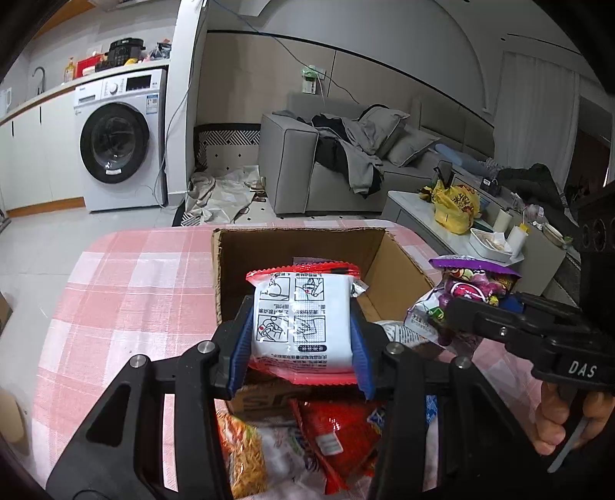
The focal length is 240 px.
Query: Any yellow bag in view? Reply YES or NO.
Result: YES
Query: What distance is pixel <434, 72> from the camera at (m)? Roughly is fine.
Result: 2.2 metres
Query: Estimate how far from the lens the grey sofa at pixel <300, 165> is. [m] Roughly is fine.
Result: 1.3 metres
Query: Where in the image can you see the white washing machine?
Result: <122, 141>
